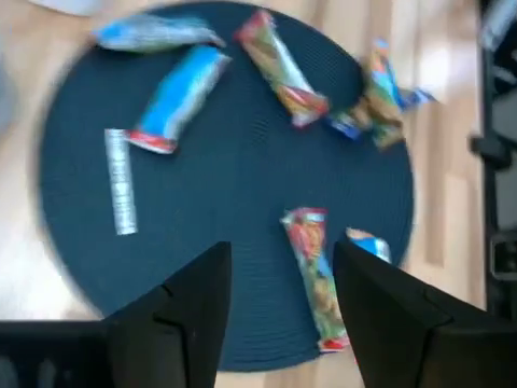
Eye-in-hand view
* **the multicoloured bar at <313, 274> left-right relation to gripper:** Right
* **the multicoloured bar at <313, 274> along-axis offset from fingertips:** 17.5cm
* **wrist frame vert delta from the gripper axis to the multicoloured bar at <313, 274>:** Down by 11.7cm
